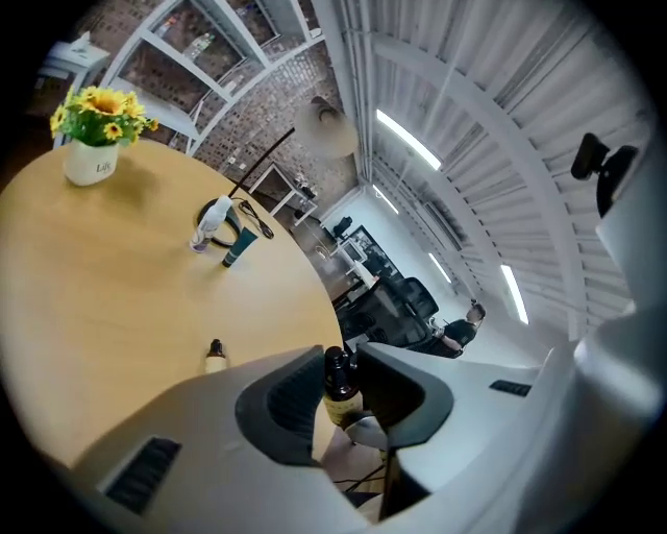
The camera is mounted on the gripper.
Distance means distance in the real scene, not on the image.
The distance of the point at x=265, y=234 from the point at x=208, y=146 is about 7 ft.
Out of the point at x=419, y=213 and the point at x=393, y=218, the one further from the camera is the point at x=393, y=218.
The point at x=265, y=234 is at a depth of 2 ft.
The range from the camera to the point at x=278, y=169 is 8 ft.
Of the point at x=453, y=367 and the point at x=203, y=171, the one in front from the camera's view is the point at x=453, y=367.
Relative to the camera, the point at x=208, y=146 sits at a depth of 5 ft.
